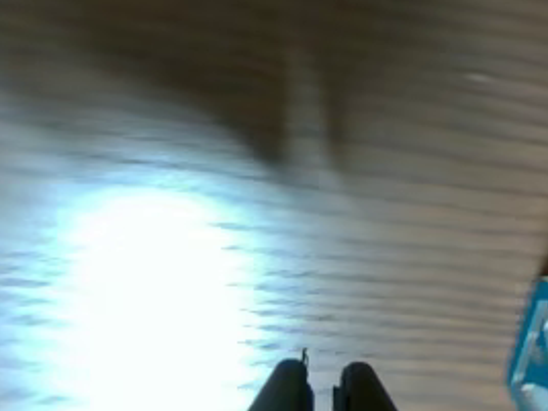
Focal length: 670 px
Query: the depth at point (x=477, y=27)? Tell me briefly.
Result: Point (x=477, y=27) is at a depth of 11.3 cm.
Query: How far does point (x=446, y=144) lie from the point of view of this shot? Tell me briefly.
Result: The depth at point (x=446, y=144) is 12.2 cm.
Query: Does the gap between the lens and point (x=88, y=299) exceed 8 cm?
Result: yes
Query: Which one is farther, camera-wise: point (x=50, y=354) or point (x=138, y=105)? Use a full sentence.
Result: Seen from the camera, of point (x=50, y=354) and point (x=138, y=105) the further one is point (x=50, y=354).
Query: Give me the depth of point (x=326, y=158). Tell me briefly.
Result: Measured from the camera, point (x=326, y=158) is 12.1 cm away.
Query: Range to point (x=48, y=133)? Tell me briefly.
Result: The z-distance from the camera to point (x=48, y=133) is 11.4 cm.
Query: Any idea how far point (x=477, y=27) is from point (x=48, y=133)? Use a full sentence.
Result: Point (x=48, y=133) lies at a distance from point (x=477, y=27) of about 7.6 cm.
